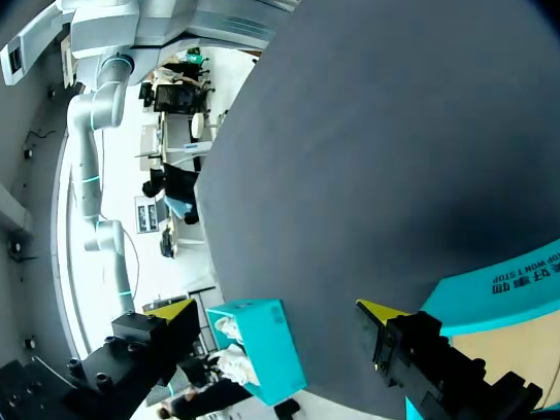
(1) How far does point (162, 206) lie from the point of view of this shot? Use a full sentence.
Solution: The range from the camera to point (162, 206) is 297.9 centimeters.
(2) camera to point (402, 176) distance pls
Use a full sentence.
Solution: In camera coordinates, point (402, 176) has a depth of 27.1 centimeters.
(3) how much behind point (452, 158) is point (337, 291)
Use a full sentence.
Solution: The range offset of point (337, 291) beyond point (452, 158) is 18.5 centimeters.
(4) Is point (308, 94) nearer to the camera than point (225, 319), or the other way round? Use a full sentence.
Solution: Depth-wise, of point (225, 319) and point (308, 94), the nearer is point (308, 94).
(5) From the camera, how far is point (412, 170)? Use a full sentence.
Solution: The estimated depth of point (412, 170) from the camera is 25.8 centimeters.
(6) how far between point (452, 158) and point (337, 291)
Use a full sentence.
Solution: The distance of point (452, 158) from point (337, 291) is about 31.0 centimeters.
